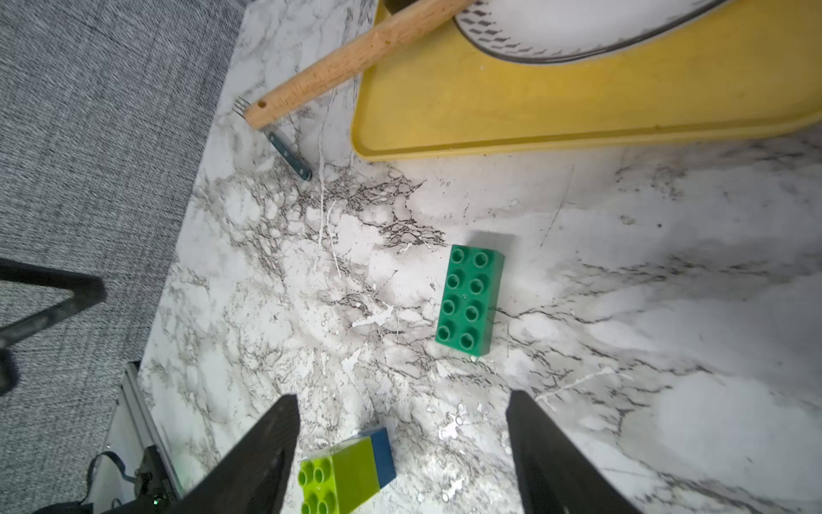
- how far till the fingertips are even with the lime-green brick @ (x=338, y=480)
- 0.036 m.
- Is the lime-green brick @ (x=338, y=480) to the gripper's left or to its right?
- Left.
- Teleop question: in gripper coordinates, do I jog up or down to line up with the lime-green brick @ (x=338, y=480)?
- Down.
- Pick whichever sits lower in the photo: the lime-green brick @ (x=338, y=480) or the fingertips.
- The lime-green brick @ (x=338, y=480).
